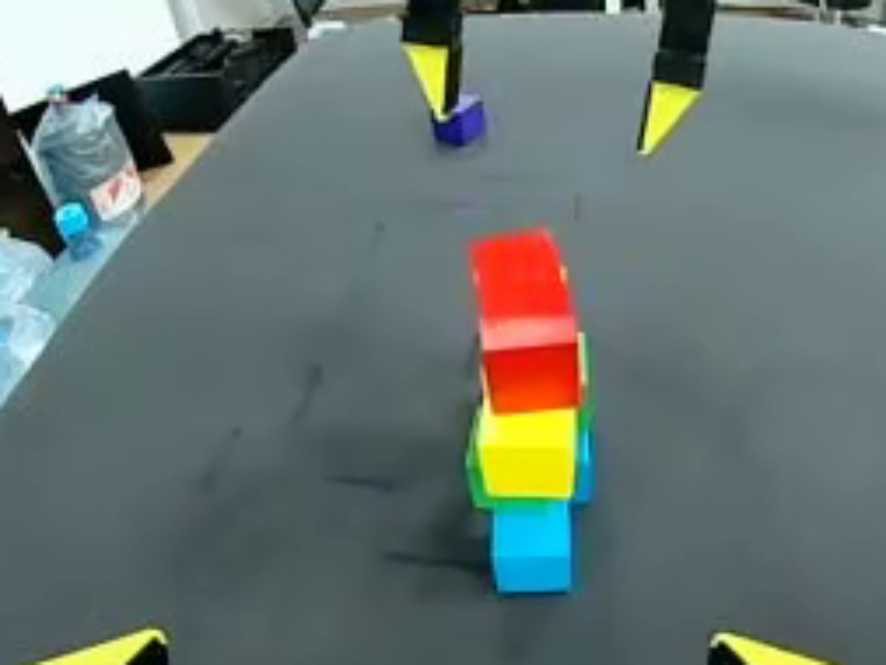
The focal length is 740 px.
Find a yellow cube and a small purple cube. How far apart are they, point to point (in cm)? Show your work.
Yellow cube: pixel (527, 449), depth: about 24.0 cm
Small purple cube: pixel (474, 124), depth: about 55.5 cm
Offset in the image plane: about 22.2 cm
Depth offset = 55.5 - 24.0 = 31.5 cm
Distance = sqrt(offset in the image plane^2 + depth offset^2) = sqrt(22.2^2 + 31.5^2) = 38.5 cm
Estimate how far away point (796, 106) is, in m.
0.549
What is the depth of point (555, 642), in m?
0.276
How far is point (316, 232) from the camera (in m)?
0.502
